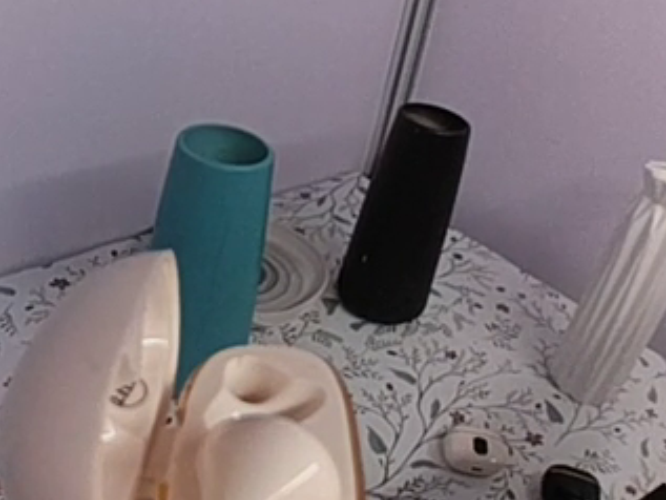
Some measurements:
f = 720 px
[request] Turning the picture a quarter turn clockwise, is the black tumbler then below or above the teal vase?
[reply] below
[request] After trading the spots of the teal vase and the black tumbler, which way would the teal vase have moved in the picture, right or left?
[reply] right
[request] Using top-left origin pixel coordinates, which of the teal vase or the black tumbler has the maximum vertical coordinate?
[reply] the black tumbler
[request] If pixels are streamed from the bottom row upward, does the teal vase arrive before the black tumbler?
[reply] no
